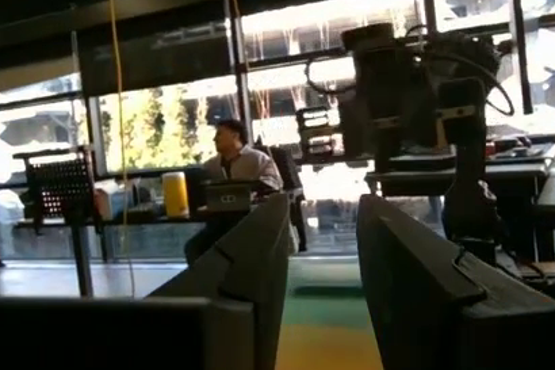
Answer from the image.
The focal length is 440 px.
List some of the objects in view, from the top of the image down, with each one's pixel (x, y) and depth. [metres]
black mesh chair: [60, 182], 2.441 m
yellow cylindrical container: [173, 185], 2.249 m
black laptop: [225, 195], 2.138 m
black desk: [137, 216], 2.300 m

